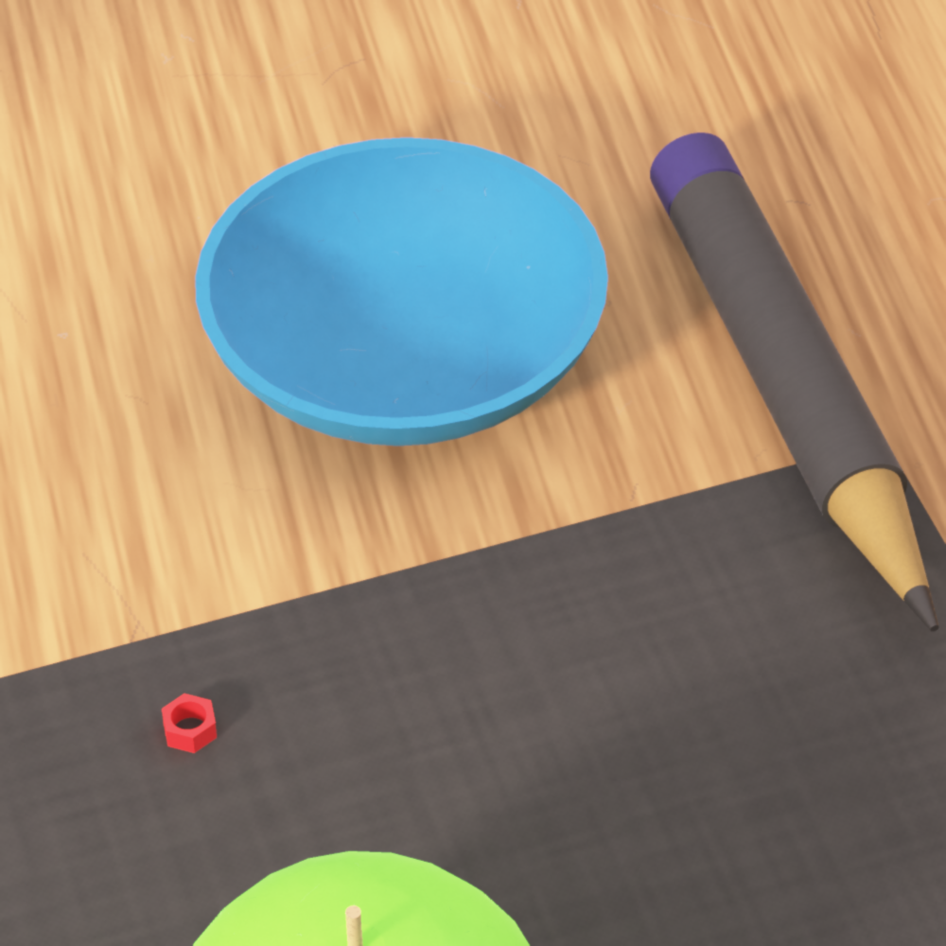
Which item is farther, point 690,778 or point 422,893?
point 690,778

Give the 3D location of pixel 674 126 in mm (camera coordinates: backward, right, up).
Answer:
(-768, 46, 80)

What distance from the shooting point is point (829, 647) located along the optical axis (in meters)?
0.663

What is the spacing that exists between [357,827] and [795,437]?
0.414ft

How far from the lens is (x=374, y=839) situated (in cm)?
63.3

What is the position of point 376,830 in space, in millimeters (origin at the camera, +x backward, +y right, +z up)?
(-635, -18, -68)

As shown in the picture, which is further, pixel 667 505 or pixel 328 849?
pixel 667 505

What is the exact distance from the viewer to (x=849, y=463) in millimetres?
672

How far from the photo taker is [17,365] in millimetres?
718

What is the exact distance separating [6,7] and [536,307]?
0.168m

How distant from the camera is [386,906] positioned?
21.63 inches

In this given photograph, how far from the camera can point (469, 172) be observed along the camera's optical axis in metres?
0.729

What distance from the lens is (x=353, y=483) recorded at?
0.694 meters

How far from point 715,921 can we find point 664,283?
0.169 meters

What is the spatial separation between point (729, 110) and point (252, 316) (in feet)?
0.431

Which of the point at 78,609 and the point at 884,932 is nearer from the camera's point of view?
the point at 884,932

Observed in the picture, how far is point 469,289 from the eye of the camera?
727 millimetres
